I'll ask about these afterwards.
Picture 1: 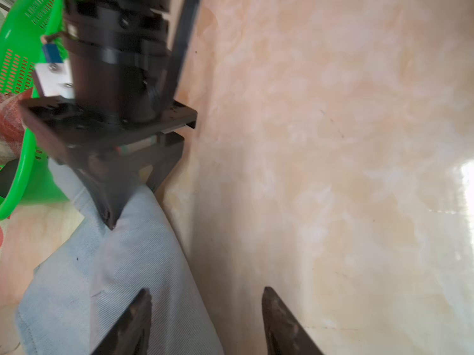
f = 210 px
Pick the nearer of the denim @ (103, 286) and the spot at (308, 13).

denim @ (103, 286)

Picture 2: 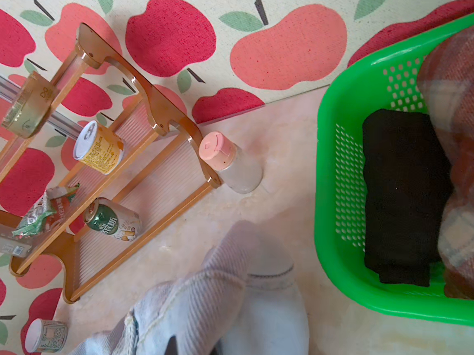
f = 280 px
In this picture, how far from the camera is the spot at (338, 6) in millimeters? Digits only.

426

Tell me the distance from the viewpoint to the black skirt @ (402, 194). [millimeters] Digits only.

317

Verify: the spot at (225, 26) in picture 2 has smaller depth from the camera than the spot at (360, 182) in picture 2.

No

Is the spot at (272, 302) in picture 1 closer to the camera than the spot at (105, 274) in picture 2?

Yes

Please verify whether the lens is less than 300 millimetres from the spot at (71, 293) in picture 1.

Yes

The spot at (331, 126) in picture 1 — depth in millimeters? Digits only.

179

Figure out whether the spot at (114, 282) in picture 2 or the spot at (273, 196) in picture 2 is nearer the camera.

spot at (273, 196) in picture 2

